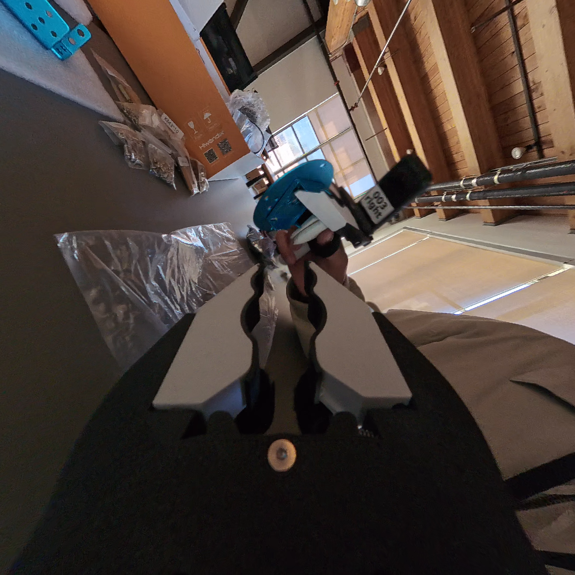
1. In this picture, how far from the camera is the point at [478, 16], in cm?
Approximately 263.2 centimeters
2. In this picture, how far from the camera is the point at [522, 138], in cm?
Approximately 280.1 centimeters
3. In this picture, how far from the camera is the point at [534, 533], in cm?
Approximately 19.9 centimeters
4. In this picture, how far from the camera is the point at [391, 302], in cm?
Approximately 323.1 centimeters
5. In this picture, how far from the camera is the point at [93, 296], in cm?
Approximately 11.5 centimeters
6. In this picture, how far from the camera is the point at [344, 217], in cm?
Approximately 23.0 centimeters
